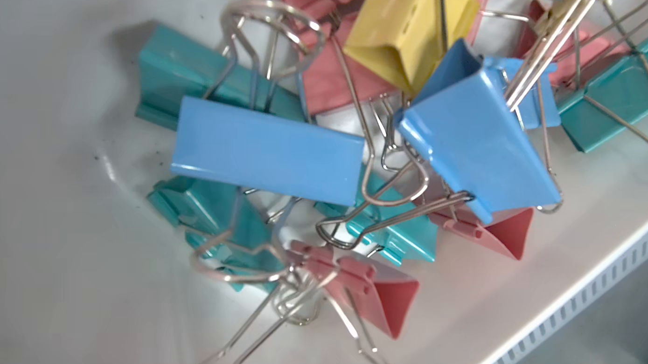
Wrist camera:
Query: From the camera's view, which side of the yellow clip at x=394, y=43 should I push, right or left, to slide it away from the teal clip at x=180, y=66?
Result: left
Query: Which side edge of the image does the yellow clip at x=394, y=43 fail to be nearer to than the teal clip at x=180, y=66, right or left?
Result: left
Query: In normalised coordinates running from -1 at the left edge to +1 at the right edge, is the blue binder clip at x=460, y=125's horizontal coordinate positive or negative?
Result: positive
